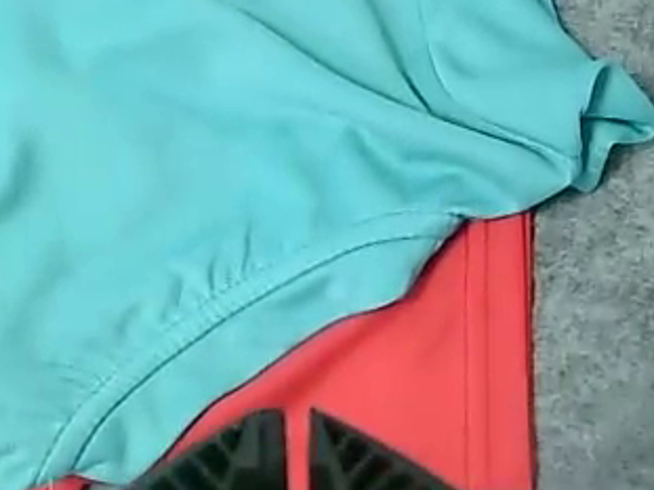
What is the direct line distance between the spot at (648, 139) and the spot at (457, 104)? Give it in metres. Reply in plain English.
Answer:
The real-world distance between the spot at (648, 139) and the spot at (457, 104) is approximately 0.057 metres.
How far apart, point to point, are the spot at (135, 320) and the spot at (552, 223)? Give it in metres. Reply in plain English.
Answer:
The estimated distance from the spot at (552, 223) to the spot at (135, 320) is 0.126 metres.
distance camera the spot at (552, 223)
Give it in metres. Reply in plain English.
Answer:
The distance from the camera to the spot at (552, 223) is 0.278 metres.
